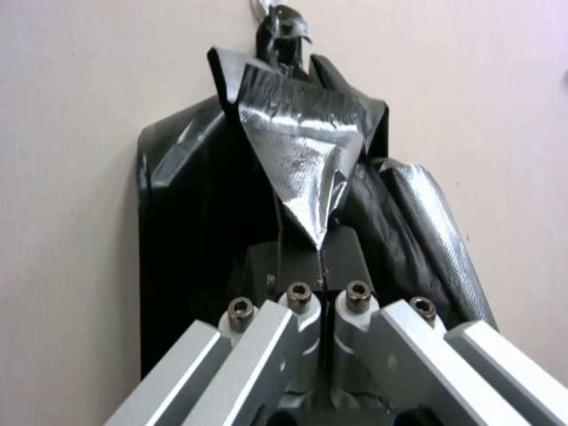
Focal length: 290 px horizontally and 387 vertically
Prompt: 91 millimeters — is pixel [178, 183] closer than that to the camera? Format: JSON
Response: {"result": false}

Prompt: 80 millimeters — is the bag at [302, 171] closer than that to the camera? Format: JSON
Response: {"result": false}

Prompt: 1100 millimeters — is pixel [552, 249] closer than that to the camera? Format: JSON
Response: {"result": true}

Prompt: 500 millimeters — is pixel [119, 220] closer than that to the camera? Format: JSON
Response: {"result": true}

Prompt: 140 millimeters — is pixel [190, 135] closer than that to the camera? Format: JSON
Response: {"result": false}

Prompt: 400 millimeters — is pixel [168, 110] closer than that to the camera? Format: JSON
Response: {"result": true}

